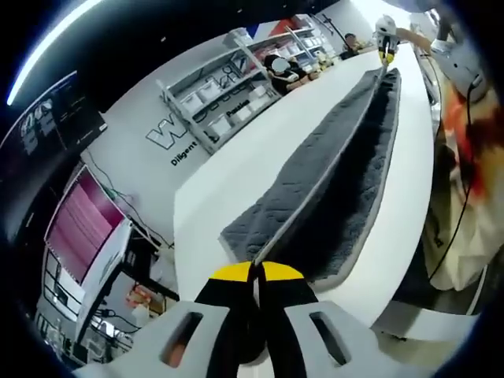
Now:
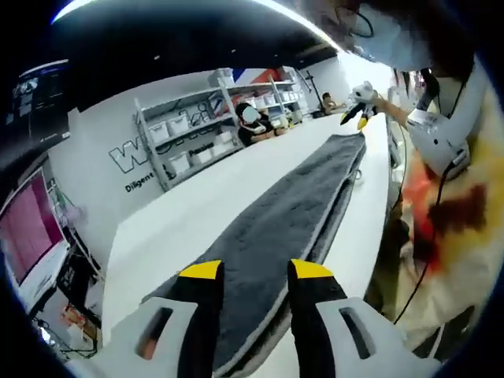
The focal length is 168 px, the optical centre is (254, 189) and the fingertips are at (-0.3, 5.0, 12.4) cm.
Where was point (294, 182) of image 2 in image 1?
[336, 120]
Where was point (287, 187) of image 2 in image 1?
[330, 126]
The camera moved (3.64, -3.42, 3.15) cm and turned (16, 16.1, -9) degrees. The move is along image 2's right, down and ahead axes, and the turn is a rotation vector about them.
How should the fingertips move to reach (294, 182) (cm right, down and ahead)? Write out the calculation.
In image 1: (336, 120)
Lens distortion: too large to triangulate
Depth by eye ≈ 35.9 cm
Right of the camera ≈ 8.8 cm
Down from the camera ≈ -1.5 cm
From the fingertips = (right, down, depth) - fingertips = (8.8, -1.5, 35.9) - (-0.3, 5.0, 12.4) = (9.1, -6.5, 23.5) cm
Between the fingers? no
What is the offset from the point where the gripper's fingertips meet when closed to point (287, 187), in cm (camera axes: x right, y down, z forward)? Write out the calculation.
In image 1: (330, 126)
Lens distortion: too large to triangulate
Depth by eye ≈ 34.5 cm
Right of the camera ≈ 6.9 cm
Down from the camera ≈ -0.3 cm
From the fingertips = (right, down, depth) - fingertips = (6.9, -0.3, 34.5) - (-0.3, 5.0, 12.4) = (7.2, -5.3, 22.1) cm
Between the fingers? no
